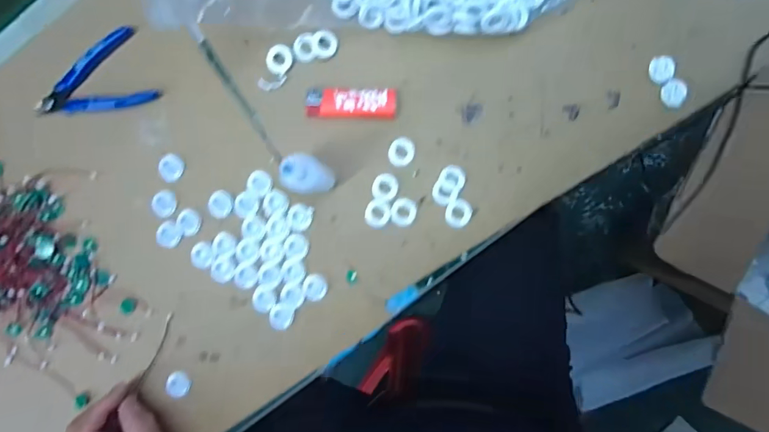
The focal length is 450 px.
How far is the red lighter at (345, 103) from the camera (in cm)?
40.2
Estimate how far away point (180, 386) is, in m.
0.43
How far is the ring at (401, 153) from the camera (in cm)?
40.6
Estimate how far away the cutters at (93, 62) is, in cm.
41.5
